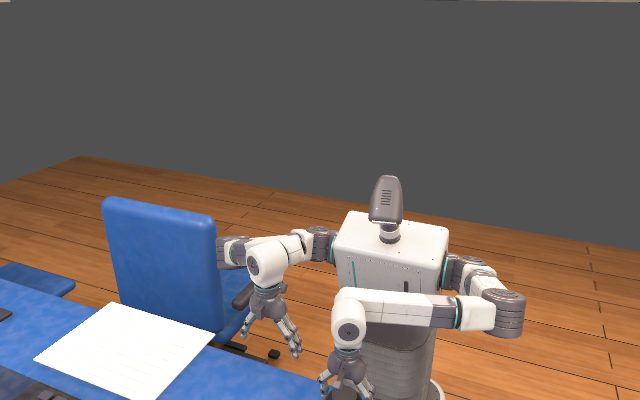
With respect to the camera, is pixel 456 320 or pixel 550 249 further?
pixel 550 249

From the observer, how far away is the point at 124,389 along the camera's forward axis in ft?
4.620

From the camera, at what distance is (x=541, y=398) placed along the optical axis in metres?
2.322

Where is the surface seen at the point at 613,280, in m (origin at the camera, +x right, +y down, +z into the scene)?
(2.069, 0.567, 3.277)

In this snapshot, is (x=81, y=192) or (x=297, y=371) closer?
(x=297, y=371)

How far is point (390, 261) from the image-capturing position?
144.8 centimetres

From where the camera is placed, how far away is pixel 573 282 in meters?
3.252

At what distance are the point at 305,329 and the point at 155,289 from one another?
3.592 feet

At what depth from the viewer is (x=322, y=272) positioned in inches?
132.04

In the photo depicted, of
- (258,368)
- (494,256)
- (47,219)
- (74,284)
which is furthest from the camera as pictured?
(47,219)

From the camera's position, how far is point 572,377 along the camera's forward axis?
245.0cm

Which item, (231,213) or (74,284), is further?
(231,213)

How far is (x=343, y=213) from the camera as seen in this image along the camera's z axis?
13.930ft

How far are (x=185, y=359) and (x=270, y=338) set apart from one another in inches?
48.58

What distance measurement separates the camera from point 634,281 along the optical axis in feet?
10.717

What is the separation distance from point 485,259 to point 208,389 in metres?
2.646

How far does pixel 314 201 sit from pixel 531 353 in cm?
240.2

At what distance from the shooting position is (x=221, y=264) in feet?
4.479

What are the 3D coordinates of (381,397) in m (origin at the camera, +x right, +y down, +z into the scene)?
(0.222, 0.712, 1.676)

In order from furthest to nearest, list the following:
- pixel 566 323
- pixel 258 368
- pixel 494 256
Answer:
pixel 494 256 → pixel 566 323 → pixel 258 368

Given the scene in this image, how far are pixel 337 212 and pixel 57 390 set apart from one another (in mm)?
3065

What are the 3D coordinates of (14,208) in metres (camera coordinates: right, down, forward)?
(-2.834, 0.079, 4.313)

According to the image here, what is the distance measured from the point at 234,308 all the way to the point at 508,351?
1.616 m
